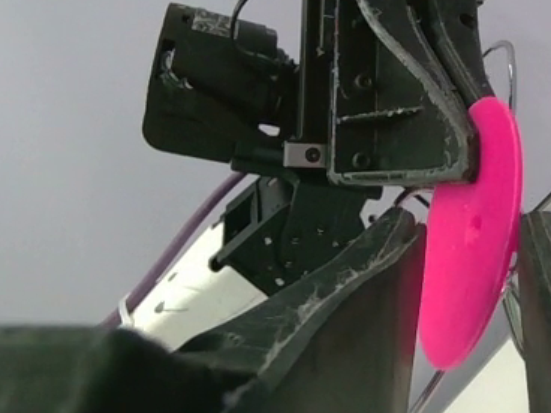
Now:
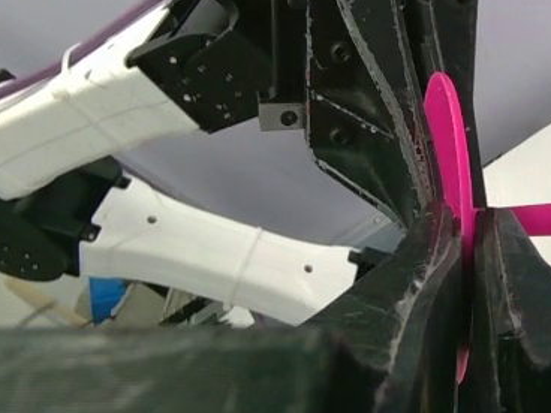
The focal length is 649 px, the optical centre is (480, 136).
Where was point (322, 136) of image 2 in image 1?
moved
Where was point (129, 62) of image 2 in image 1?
moved
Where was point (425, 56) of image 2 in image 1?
moved
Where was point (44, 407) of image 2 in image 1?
on the gripper
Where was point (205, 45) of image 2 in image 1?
moved
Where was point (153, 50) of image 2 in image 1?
moved
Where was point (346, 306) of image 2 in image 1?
on the gripper
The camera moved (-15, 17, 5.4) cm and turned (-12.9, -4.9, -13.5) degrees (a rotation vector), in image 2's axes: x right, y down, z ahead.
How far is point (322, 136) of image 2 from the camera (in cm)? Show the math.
In image 1: it moved, so can't triangulate
Estimated depth ≈ 21.7 cm
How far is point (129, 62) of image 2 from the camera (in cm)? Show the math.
In image 1: it moved, so can't triangulate
Estimated depth ≈ 32.2 cm
